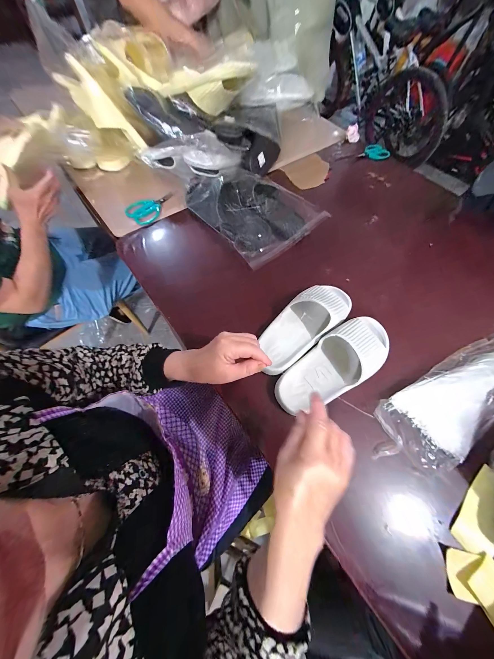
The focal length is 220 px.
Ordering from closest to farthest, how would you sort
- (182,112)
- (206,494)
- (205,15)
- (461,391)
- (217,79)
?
(461,391)
(206,494)
(217,79)
(182,112)
(205,15)

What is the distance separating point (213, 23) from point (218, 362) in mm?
1575

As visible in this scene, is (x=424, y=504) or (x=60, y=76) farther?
(x=60, y=76)

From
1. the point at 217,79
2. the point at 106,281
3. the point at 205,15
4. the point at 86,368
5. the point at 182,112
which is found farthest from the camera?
the point at 205,15

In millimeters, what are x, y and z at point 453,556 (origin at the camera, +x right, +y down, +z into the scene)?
(303, 333, 317)

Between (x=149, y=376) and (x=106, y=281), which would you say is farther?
(x=106, y=281)

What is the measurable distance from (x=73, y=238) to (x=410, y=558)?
1.31 meters

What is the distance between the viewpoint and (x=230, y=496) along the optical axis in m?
0.47

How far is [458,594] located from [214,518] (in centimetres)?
38.5

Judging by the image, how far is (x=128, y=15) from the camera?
76.0cm

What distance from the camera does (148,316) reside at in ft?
4.32

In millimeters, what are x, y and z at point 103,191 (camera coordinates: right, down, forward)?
(-445, -426, 667)

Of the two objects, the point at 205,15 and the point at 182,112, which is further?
the point at 205,15

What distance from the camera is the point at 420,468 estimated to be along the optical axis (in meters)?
0.36

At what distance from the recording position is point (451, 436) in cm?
37.6

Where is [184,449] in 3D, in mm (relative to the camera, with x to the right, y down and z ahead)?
(-131, 252, 452)

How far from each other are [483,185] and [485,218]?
11.6cm

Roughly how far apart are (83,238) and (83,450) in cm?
87.6

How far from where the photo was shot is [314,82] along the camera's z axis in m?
0.93

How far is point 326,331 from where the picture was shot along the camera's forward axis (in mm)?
422

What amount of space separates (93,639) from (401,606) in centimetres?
40.0

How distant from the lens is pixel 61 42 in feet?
1.72

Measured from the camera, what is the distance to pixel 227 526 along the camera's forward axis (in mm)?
448
